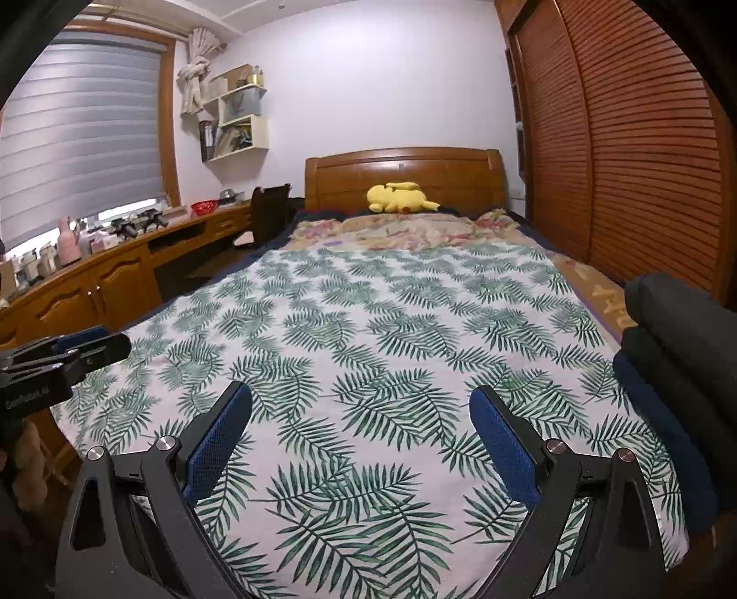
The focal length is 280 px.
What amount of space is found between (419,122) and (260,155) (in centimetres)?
130.5

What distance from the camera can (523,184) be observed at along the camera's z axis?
1768mm

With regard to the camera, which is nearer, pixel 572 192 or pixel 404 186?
pixel 572 192

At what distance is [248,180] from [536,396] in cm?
250.3

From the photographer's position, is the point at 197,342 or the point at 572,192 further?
the point at 572,192

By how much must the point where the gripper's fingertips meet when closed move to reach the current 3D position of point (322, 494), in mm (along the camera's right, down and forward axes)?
(-40, 155, 109)

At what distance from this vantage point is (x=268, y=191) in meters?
1.438

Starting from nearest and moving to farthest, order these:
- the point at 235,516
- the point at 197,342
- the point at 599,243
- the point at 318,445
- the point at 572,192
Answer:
the point at 235,516, the point at 318,445, the point at 197,342, the point at 599,243, the point at 572,192

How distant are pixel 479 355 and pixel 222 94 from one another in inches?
100.98

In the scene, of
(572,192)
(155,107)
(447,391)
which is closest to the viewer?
(447,391)

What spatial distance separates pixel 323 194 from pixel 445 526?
6.881 feet

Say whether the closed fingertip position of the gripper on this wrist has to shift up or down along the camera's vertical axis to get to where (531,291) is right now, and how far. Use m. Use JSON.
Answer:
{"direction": "up", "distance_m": 0.070}

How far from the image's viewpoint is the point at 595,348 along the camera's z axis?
39.3 cm

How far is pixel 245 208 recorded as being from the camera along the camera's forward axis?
6.481ft

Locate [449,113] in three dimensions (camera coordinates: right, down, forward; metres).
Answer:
(0.654, -1.417, 1.668)

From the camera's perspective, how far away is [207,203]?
1.805 metres

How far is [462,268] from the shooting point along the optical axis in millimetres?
856

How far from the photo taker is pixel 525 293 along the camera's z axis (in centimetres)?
62.6

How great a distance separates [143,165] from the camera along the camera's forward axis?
4.448ft

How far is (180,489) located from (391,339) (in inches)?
19.47

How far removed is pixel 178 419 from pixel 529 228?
1672 mm

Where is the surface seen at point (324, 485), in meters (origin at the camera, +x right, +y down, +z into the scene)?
(-0.037, 0.187, 0.249)

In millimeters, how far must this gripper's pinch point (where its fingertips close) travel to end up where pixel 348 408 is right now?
258

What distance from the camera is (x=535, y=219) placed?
142.0 cm

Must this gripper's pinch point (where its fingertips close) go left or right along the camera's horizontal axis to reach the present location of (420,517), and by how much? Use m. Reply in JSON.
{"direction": "right", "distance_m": 0.055}

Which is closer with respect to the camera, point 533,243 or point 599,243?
point 599,243

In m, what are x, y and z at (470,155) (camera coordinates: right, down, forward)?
(0.787, -1.074, 1.730)
